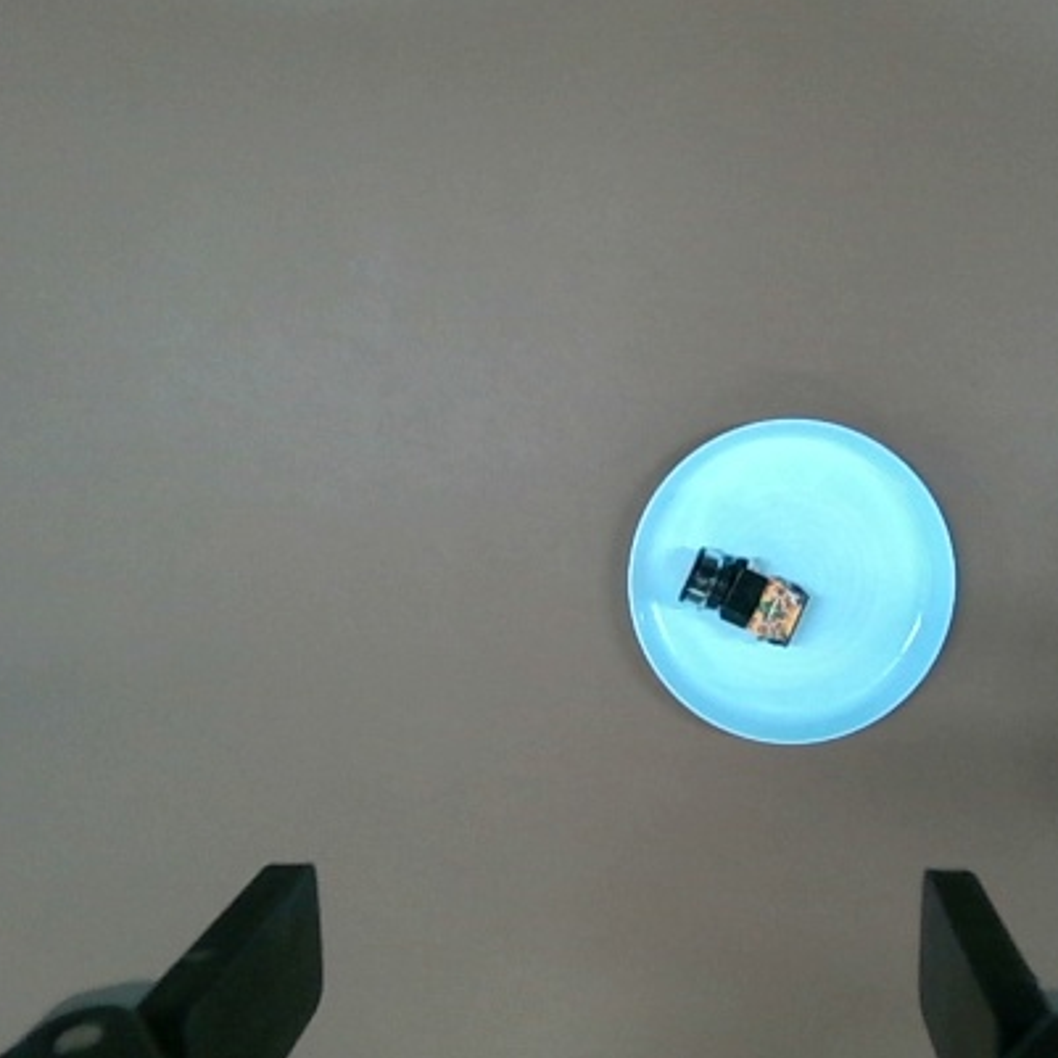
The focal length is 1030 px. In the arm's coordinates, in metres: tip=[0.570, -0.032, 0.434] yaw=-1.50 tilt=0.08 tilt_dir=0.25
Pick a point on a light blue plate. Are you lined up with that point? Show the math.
Light blue plate: pixel (808, 499)
Spot straight below the gripper: (678, 637)
Gap right in the image ≈ 0.077 m
Gap up in the image ≈ 0.079 m
Image right, in the arm's axes = (cos(yaw), sin(yaw)) = (cos(-1.50), sin(-1.50)) = (0.071, -0.997)
Image up, in the arm's axes = (-sin(yaw), cos(yaw)) = (0.997, 0.071)
Move = gap right × image right + gap up × image up = 0.077 × (0.071, -0.997) + 0.079 × (0.997, 0.071) = (0.084, -0.071) m
Goal = tip + move = (0.570, -0.032) + (0.084, -0.071) = (0.654, -0.103) m
Length of the move = √(0.084² + (-0.071)²) = 0.110 m
Lined up (within 0.02 m)? 0.110 ≥ 0.02, so no
